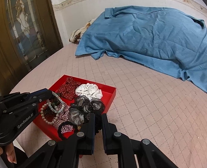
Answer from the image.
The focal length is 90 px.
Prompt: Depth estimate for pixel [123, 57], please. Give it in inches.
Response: 21.3 in

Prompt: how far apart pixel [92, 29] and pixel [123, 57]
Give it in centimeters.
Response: 33.4 cm

